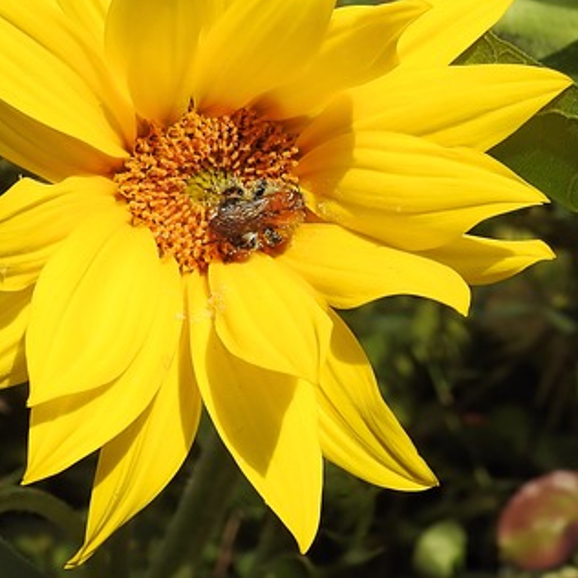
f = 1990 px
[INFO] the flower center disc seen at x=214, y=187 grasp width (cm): 3
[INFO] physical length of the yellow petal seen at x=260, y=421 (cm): 4
